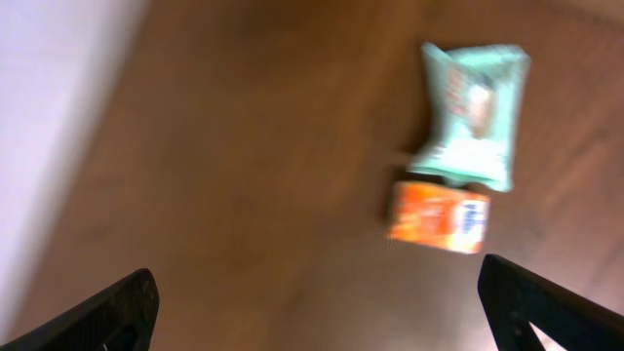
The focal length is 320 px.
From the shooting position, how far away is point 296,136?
34.3 cm

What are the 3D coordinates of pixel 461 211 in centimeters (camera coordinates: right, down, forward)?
(13.4, 3.2, 27.7)

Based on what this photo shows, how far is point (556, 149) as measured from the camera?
10.93 inches

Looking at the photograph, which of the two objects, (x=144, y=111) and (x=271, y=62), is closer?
(x=271, y=62)

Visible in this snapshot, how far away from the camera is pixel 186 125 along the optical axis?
0.380 meters

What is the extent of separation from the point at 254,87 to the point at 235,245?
181mm

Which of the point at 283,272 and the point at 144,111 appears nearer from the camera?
the point at 283,272

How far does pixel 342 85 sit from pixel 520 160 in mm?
181

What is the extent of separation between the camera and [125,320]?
77 millimetres

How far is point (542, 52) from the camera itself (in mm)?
280

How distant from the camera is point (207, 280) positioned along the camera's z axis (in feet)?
1.227

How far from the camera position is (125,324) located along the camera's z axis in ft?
0.255

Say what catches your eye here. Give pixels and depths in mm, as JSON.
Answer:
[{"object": "mint green packet", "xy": [472, 111], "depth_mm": 289}]

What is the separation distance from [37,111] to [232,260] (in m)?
0.276

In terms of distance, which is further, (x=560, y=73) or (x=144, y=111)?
(x=144, y=111)

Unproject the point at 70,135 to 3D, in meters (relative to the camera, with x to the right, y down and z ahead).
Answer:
(-0.302, -0.050, 0.397)

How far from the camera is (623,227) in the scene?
26.5 cm

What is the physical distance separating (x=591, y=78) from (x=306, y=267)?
315mm
